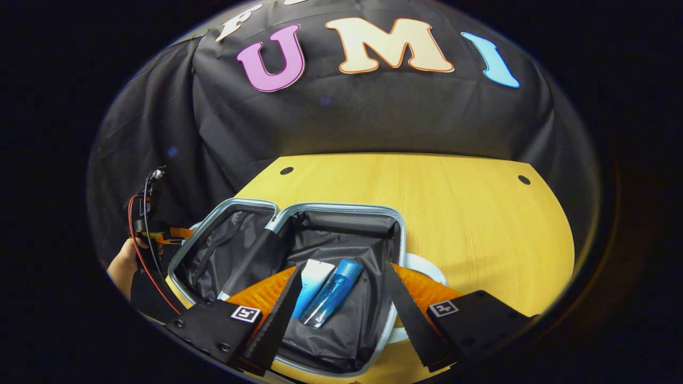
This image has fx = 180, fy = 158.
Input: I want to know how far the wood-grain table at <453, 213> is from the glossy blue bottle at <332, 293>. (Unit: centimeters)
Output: around 31.8 cm
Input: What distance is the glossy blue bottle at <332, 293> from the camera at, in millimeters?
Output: around 219 mm
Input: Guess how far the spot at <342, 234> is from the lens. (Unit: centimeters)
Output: around 32.3 cm
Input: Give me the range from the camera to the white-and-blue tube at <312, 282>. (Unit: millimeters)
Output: around 244 mm
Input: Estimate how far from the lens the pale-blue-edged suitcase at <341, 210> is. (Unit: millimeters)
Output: around 296 mm
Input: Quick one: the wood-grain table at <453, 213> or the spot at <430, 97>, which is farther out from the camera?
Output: the spot at <430, 97>
